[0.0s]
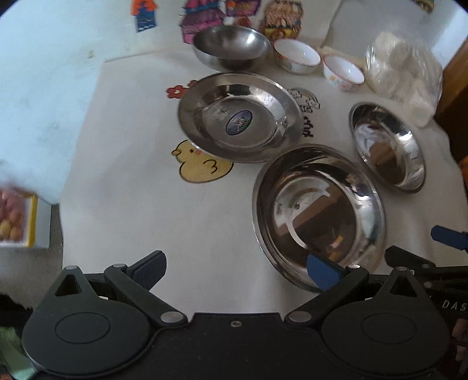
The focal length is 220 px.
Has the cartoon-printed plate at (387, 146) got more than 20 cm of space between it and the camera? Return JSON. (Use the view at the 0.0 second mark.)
{"answer": true}
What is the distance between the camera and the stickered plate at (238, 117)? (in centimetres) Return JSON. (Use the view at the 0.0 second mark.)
{"answer_cm": 28.6}
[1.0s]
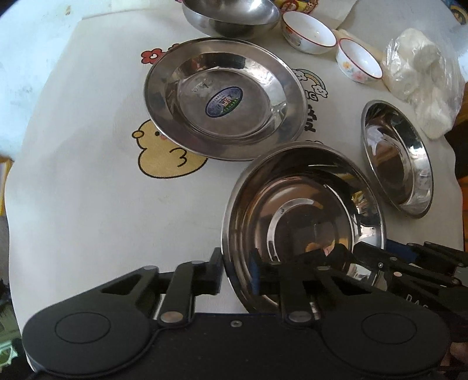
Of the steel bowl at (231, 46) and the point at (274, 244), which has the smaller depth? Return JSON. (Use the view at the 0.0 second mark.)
{"answer": "point at (274, 244)"}
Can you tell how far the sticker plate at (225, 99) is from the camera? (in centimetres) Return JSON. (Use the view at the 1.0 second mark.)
{"answer_cm": 21.0}
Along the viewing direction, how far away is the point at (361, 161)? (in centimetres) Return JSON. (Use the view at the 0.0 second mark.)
{"answer_cm": 28.1}
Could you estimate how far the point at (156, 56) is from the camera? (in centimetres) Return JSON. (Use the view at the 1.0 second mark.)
{"answer_cm": 20.5}
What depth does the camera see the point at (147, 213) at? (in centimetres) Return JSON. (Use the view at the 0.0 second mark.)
{"answer_cm": 23.0}
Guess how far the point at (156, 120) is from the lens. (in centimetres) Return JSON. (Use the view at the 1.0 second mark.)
{"answer_cm": 16.4}
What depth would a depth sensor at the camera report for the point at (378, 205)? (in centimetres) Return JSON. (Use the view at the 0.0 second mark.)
{"answer_cm": 23.8}
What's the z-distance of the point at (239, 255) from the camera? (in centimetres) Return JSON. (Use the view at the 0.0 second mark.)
{"answer_cm": 22.5}
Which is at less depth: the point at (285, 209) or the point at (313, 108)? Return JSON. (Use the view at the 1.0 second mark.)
{"answer": "point at (285, 209)"}
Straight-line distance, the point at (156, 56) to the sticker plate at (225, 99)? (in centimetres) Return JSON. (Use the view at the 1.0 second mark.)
{"answer_cm": 10.8}
